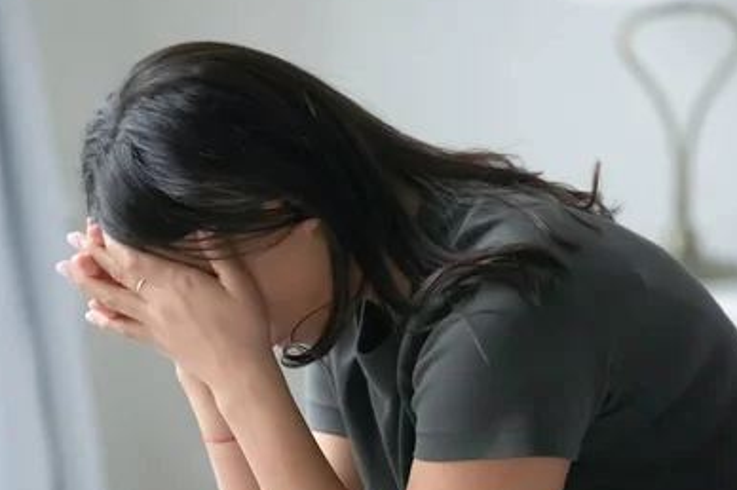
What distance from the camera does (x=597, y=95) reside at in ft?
15.6

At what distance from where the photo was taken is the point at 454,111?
493 centimetres

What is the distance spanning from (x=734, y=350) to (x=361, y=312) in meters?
0.28

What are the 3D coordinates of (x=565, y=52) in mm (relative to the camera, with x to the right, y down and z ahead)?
(308, -302, 4783)

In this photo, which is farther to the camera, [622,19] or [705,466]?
[622,19]

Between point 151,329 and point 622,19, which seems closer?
point 151,329

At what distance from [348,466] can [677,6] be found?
197cm

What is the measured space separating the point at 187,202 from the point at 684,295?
37 centimetres

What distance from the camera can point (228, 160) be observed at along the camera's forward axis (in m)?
2.08

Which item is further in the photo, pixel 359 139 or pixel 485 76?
pixel 485 76

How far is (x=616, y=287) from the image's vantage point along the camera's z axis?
6.91ft

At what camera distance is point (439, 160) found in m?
2.32

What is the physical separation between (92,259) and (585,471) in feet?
1.34

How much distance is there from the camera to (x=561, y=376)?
2031 mm

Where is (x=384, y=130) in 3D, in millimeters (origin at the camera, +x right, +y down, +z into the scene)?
(12, -86, 2272)

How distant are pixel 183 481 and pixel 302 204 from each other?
10.5 ft

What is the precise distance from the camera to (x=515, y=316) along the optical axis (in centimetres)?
203

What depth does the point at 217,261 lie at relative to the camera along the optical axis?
7.24 ft

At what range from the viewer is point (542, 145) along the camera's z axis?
482 cm

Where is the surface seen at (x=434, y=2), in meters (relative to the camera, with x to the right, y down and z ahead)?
(0.11, -0.39, 4.92)

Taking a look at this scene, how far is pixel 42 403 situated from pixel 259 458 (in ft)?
6.50
